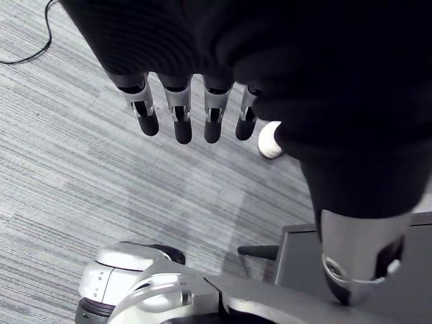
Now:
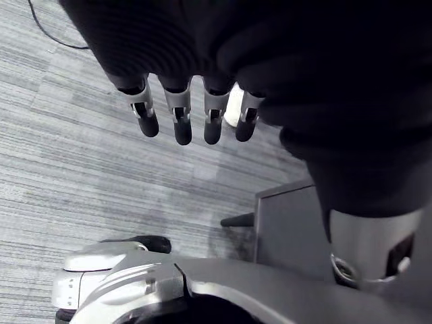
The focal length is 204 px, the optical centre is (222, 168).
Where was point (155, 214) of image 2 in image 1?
[176, 227]
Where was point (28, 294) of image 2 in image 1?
[44, 280]
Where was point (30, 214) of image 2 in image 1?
[65, 203]
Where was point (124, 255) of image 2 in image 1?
[152, 260]
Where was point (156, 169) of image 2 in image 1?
[185, 184]
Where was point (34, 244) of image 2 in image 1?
[62, 231]
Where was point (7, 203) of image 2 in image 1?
[48, 189]
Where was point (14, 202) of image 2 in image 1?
[55, 189]
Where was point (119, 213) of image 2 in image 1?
[143, 219]
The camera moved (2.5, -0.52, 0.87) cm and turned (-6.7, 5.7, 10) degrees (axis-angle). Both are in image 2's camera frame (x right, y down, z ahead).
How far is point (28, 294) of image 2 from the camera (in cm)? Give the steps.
Same point in image 1: (44, 280)
Lens distortion: too large to triangulate
Depth by eye ~ 46.5 cm
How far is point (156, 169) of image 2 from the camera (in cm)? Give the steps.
Same point in image 1: (185, 184)
Lens distortion: small
Corrected for the turn = (185, 184) rotated by (6.7, -5.7, -10) degrees = (165, 168)
Shift in x = 165 - 156 = 9 px, too small to triangulate
Depth by eye ~ 64.2 cm
